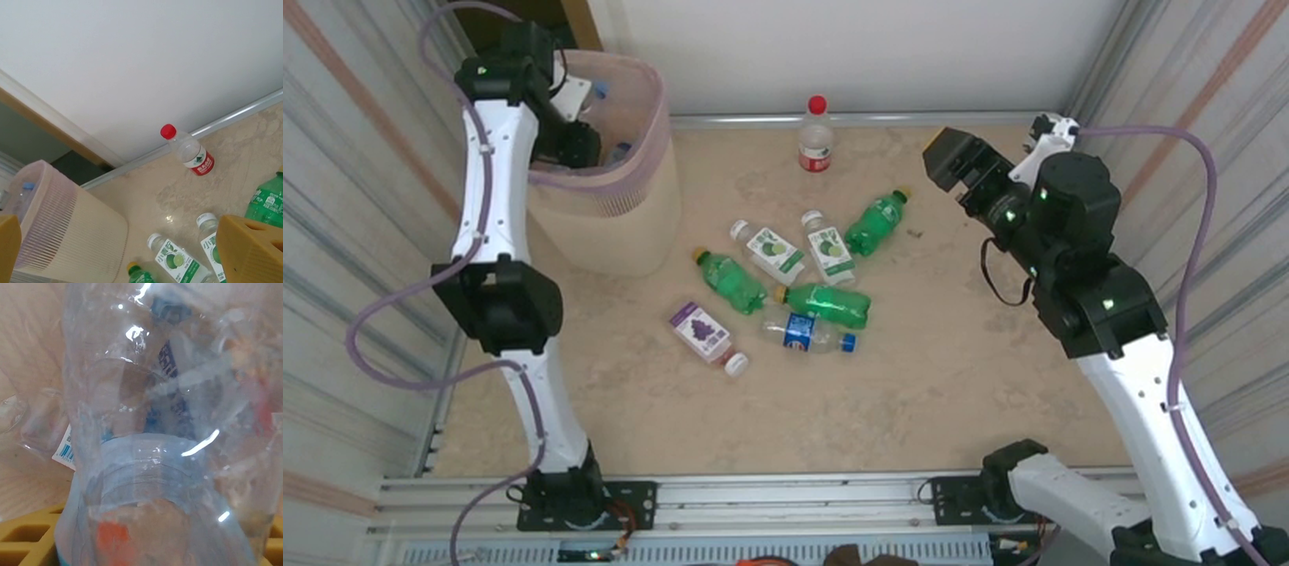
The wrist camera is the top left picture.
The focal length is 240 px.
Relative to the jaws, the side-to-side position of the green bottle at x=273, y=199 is 25.5 cm right.
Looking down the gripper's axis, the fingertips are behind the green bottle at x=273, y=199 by 23.4 cm.
